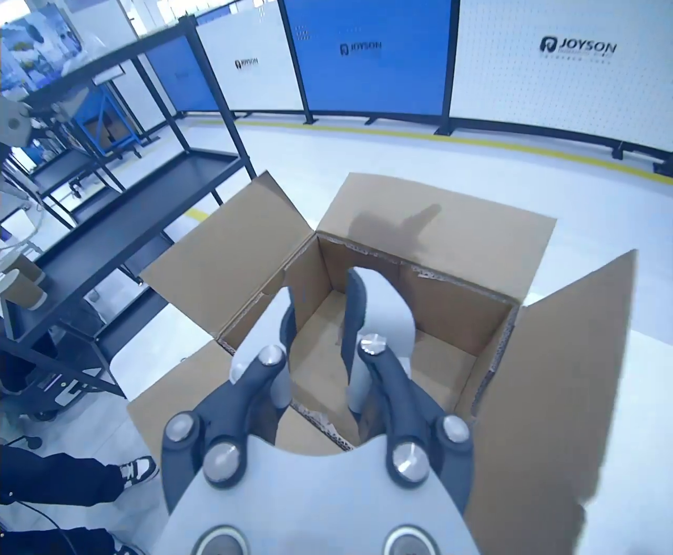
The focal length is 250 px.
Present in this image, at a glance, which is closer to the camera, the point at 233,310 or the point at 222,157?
the point at 233,310

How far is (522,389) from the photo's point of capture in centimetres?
20.2

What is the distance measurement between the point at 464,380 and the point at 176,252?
43.8 centimetres

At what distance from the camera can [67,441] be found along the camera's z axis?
3.371ft

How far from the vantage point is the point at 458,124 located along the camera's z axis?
2.05 metres

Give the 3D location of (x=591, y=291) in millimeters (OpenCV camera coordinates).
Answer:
(200, 10, 185)

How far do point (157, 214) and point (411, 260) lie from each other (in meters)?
0.65

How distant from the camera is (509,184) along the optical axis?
156.0 centimetres

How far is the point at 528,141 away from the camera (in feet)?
5.89

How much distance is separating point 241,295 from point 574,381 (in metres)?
0.35

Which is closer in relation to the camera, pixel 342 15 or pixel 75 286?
pixel 75 286

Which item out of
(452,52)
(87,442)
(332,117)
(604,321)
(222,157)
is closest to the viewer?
(604,321)

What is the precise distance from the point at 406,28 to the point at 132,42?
205.5 cm

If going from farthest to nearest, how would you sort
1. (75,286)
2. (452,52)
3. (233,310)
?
(452,52) > (75,286) > (233,310)

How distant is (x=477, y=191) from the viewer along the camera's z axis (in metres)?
1.57

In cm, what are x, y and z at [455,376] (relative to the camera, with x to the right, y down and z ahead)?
(18.6, 15.1, 38.5)

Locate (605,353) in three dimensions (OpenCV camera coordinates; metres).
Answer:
(0.165, 0.045, 0.143)

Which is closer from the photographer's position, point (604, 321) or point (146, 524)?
point (604, 321)

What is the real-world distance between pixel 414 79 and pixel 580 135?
1260 mm

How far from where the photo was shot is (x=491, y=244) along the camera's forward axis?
1.017 ft

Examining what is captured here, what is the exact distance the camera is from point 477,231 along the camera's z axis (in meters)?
0.32

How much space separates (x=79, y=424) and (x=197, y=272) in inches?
55.43

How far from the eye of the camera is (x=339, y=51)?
2084 millimetres
